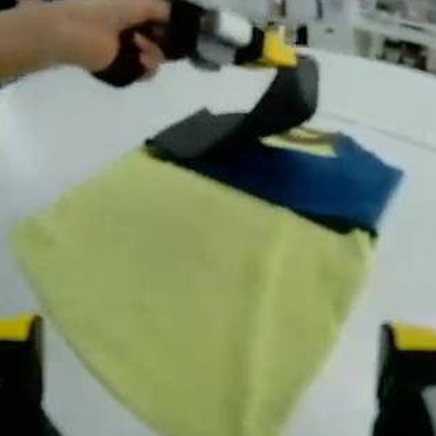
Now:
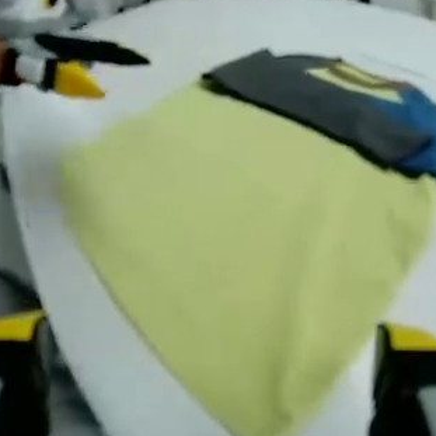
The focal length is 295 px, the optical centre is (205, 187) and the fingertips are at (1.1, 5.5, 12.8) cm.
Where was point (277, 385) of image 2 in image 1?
[238, 423]
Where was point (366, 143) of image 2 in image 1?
[300, 203]
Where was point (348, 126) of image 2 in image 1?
[283, 187]
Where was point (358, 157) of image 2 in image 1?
[293, 218]
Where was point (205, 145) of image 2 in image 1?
[151, 215]
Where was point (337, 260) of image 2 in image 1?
[279, 316]
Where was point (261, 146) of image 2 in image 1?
[203, 214]
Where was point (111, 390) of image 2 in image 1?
[87, 435]
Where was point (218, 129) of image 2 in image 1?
[162, 199]
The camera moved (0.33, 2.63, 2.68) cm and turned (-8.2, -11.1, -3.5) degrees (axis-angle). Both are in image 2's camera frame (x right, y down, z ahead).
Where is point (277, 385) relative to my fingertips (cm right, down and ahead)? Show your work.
Match in image 1: (238, 423)
Lens distortion: too large to triangulate
Estimated depth ≈ 13.0 cm
Right of the camera ≈ 3.9 cm
Down from the camera ≈ 10.8 cm
From the fingertips = (right, down, depth) - fingertips = (3.9, 10.8, 13.0) - (1.1, 5.5, 12.8) = (2.8, 5.3, 0.2) cm
Would the fingertips close on that exact spot? no
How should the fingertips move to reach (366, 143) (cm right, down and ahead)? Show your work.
Match in image 1: (300, 203)
Lens distortion: too large to triangulate
Estimated depth ≈ 25.0 cm
Right of the camera ≈ 15.5 cm
Down from the camera ≈ -4.2 cm
From the fingertips = (right, down, depth) - fingertips = (15.5, -4.2, 25.0) - (1.1, 5.5, 12.8) = (14.4, -9.7, 12.2) cm
Would the fingertips close on that exact spot? no
